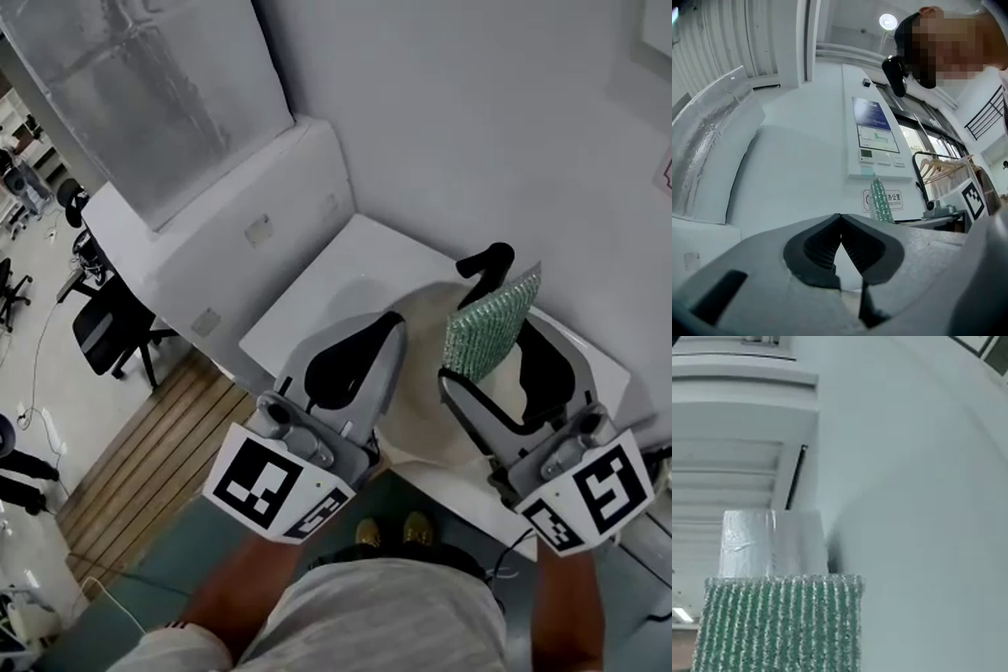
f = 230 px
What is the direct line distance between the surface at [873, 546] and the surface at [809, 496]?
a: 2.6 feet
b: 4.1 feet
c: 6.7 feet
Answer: a: 2.6 feet
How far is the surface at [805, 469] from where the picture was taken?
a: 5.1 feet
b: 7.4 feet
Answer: a: 5.1 feet
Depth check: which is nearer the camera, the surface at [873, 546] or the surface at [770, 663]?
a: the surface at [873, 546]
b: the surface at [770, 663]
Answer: b: the surface at [770, 663]
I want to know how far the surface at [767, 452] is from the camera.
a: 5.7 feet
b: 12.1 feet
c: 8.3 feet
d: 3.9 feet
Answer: a: 5.7 feet
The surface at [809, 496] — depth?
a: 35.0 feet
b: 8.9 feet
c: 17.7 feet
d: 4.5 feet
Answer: d: 4.5 feet
